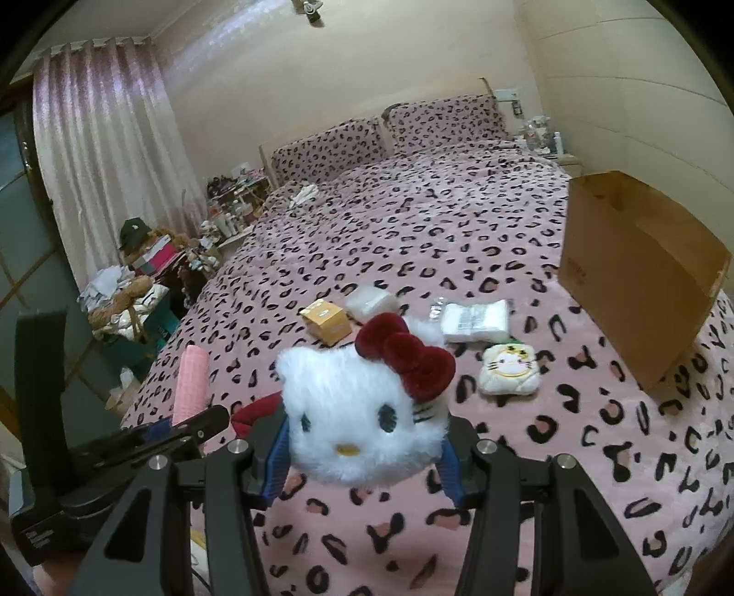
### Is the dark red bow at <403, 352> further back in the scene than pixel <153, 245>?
No.

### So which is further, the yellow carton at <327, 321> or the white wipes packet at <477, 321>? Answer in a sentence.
Comparing how far the yellow carton at <327, 321> and the white wipes packet at <477, 321> are from the camera, the farther is the yellow carton.

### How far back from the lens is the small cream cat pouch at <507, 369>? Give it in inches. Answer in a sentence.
Looking through the camera, the small cream cat pouch at <507, 369> is about 11.1in away.

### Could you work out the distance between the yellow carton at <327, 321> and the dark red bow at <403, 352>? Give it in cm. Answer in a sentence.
The straight-line distance between the yellow carton at <327, 321> and the dark red bow at <403, 352> is 35.1cm.

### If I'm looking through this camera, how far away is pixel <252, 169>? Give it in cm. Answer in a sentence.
Along the camera's viewing axis, pixel <252, 169> is 178.4cm out.

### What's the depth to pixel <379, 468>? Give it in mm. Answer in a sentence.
The range from the camera to pixel <379, 468> is 81mm.

